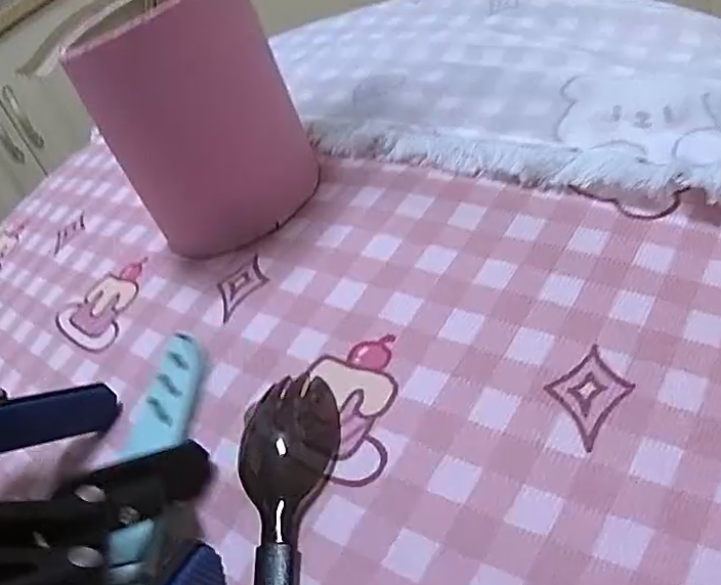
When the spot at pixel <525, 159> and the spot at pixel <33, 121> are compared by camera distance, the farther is the spot at pixel <33, 121>.
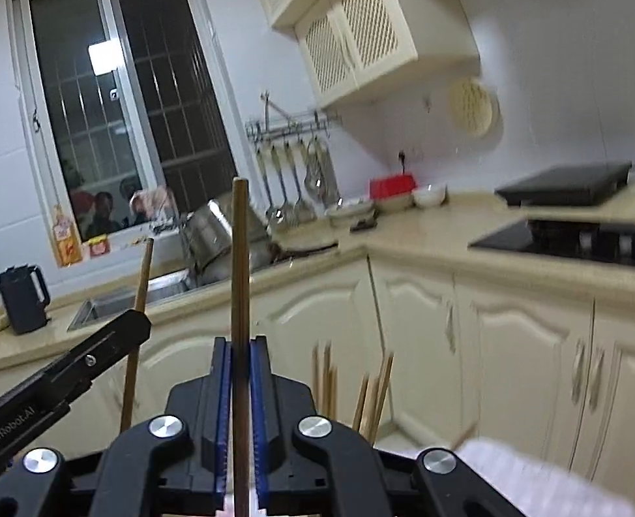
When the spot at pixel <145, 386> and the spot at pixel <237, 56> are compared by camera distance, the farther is the spot at pixel <237, 56>.
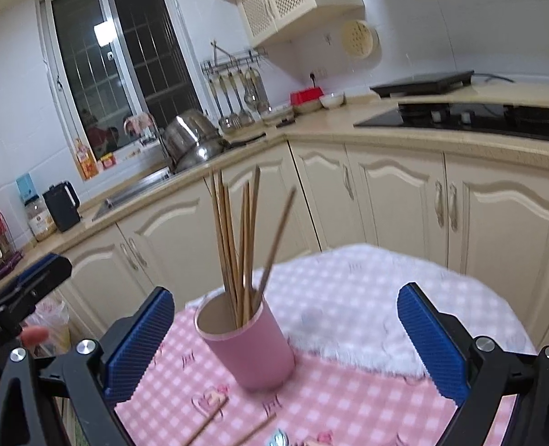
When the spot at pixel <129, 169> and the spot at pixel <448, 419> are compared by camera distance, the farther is the spot at pixel <129, 169>.
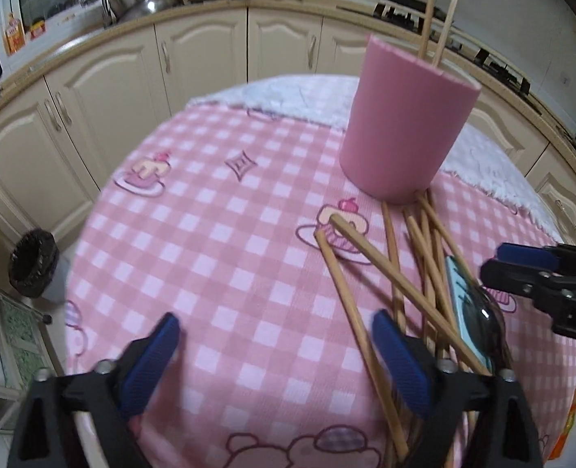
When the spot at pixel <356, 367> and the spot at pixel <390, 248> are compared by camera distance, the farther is the spot at pixel <390, 248>.
